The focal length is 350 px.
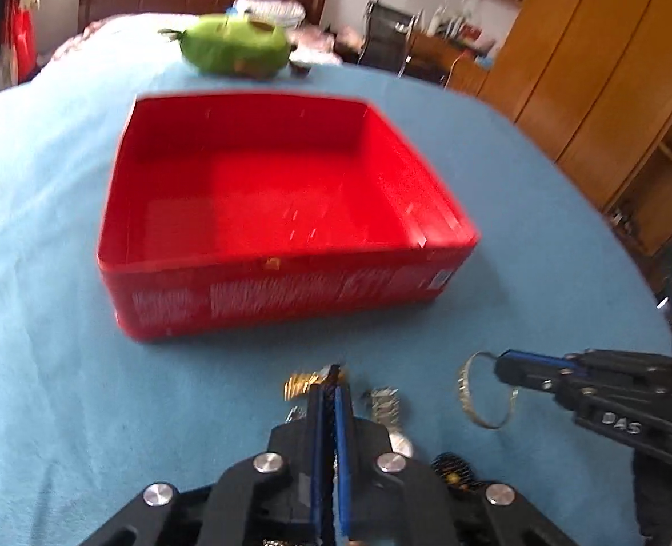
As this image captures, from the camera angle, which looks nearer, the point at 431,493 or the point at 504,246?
the point at 431,493

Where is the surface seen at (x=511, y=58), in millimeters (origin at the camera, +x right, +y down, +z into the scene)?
(1025, -1296, 1617)

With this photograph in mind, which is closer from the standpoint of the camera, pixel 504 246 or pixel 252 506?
pixel 252 506

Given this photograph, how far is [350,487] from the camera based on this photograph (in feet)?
0.227

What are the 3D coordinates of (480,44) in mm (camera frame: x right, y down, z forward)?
(1216, -1970, 2349)

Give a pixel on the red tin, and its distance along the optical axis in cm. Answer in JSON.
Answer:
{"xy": [268, 204], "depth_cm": 28.7}

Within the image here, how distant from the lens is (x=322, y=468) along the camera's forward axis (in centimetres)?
7.5

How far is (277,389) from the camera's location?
0.188 metres

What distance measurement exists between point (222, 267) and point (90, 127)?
1.047ft

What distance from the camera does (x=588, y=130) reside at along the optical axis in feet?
4.248

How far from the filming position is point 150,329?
0.177 meters

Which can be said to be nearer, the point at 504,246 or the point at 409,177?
the point at 409,177

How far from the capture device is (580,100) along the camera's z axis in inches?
50.73

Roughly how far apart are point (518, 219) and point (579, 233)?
0.158 m

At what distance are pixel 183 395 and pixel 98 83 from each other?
509 mm

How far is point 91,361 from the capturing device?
0.163m

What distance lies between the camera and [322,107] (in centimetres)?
30.8

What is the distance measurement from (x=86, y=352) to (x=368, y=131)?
30.0cm
